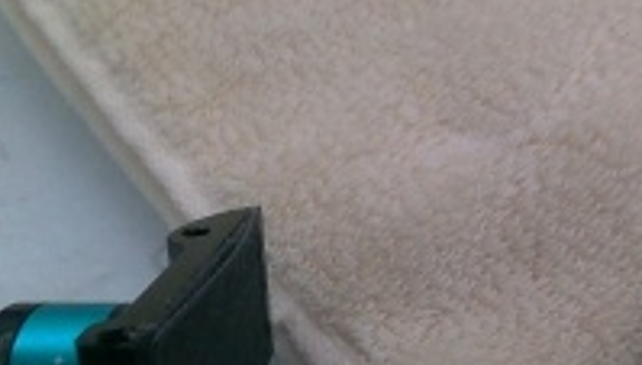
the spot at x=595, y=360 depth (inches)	3.4
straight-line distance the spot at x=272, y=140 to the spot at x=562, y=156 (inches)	1.9
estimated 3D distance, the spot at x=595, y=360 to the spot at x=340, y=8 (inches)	3.1
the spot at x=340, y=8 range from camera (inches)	5.2
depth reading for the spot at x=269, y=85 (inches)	4.9
